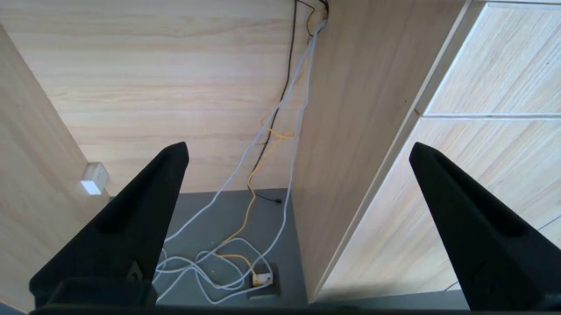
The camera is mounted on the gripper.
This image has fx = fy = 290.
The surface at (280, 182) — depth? 47.6 inches or so.
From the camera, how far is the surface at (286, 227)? I'd estimate 45.0 inches.
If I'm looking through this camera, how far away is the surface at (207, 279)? Maybe 40.2 inches.
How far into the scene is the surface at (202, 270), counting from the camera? Depth: 40.7 inches.
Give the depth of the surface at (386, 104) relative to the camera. I'd estimate 16.8 inches.
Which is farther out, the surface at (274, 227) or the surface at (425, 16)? the surface at (274, 227)
